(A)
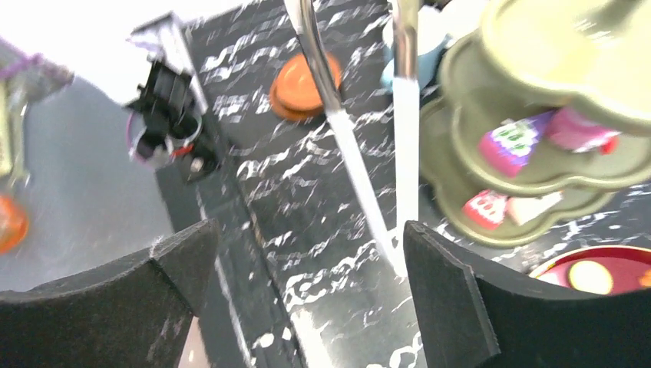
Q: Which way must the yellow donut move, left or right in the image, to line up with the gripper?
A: Left
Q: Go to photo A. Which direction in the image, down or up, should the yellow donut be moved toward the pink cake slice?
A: Up
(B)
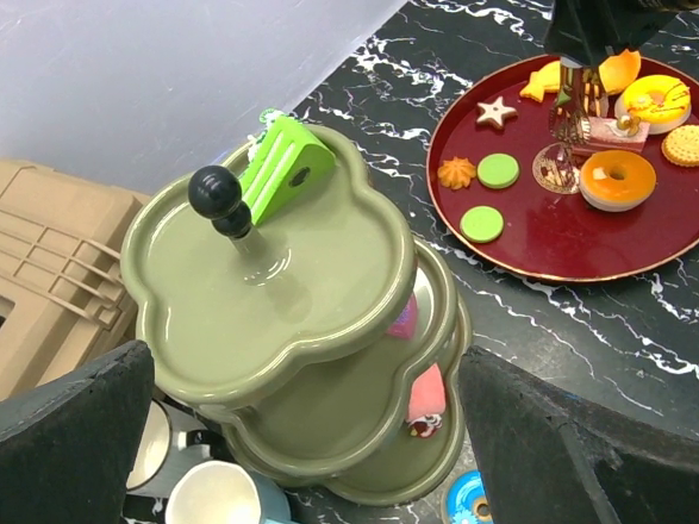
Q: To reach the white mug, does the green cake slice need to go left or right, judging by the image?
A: Left
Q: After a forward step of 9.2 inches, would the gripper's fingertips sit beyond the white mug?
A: Yep
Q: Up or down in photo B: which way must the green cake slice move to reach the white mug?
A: Down
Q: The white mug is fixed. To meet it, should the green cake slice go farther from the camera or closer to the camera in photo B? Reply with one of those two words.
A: Farther
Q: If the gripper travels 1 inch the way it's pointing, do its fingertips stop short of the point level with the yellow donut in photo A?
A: Yep
